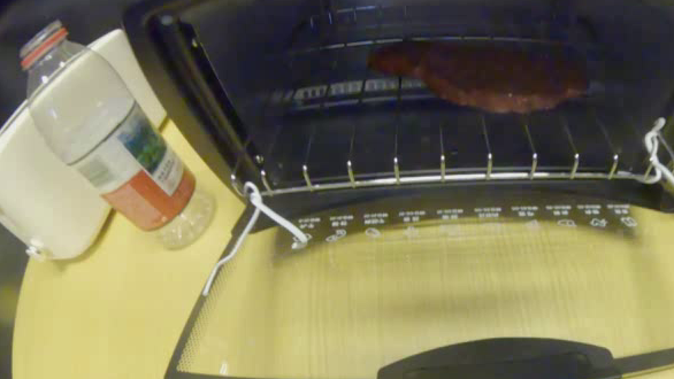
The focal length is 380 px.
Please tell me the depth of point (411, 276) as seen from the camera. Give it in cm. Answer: Its depth is about 20.2 cm.
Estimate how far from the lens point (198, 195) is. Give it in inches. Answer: I'd say 10.8 in.
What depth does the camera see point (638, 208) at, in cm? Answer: Close to 19.0 cm.
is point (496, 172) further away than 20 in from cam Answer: No.
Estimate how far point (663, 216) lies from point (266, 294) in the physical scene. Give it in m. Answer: ~0.278 m
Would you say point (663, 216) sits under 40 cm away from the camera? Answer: Yes.
